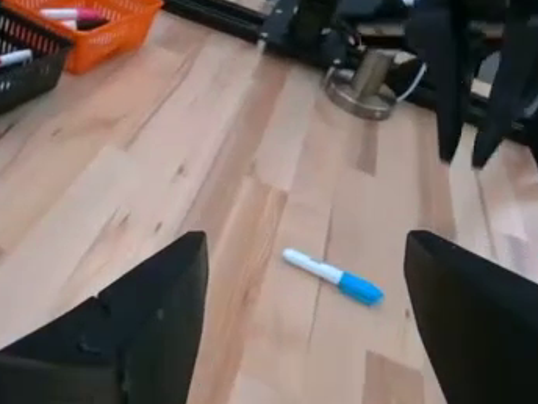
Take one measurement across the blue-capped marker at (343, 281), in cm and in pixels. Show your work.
Physical size ≈ 8.7 cm
Opposite edges: (283, 251), (380, 299)
Size in the image = √((380 − 283)² + (299 − 251)²) = 108 px
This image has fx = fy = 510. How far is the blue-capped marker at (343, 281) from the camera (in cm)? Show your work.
Distance = focal length × physical size / size in the image = 510 × 8.7 / 108 = 41.1 cm
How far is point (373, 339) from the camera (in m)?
0.386
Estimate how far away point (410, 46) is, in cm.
29.5
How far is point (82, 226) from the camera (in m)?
0.390
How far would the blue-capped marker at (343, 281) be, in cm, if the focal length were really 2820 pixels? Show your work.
Distance = focal length × physical size / size in the image = 2820 × 8.7 / 108 = 227.2 cm
